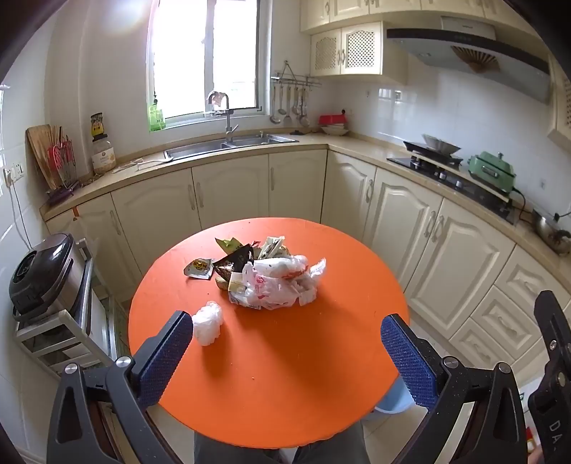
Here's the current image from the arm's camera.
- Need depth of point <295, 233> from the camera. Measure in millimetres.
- 655 mm
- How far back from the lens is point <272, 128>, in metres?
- 1.763 m
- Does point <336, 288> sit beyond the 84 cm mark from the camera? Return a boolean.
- False
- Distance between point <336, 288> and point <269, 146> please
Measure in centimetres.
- 100.4 cm
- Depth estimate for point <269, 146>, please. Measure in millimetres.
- 1245 mm
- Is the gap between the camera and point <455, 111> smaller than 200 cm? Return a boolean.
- True
